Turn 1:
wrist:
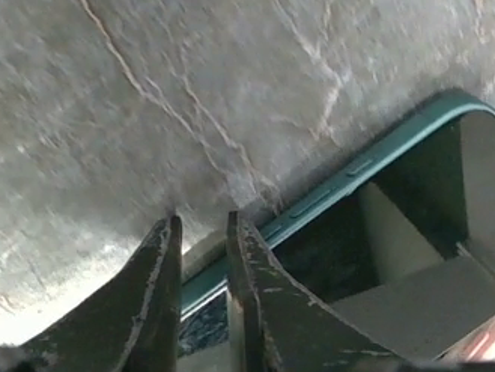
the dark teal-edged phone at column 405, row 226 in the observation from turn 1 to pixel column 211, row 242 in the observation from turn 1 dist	52 millimeters
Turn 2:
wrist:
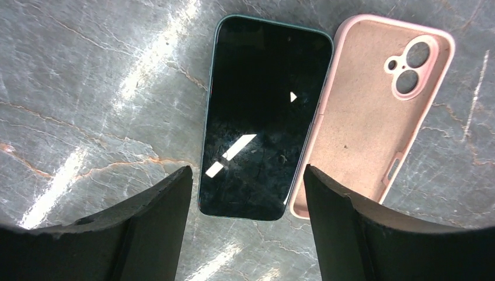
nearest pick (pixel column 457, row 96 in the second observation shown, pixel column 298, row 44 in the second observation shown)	Pixel column 298, row 44 in the second observation shown
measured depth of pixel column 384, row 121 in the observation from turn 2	184 millimeters
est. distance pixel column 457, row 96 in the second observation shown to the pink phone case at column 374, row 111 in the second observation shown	64 millimeters
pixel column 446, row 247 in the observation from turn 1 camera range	181 millimeters
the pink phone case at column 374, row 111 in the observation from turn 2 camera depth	180 millimeters
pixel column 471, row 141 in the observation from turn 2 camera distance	201 millimeters
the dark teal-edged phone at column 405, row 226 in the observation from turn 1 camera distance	172 millimeters
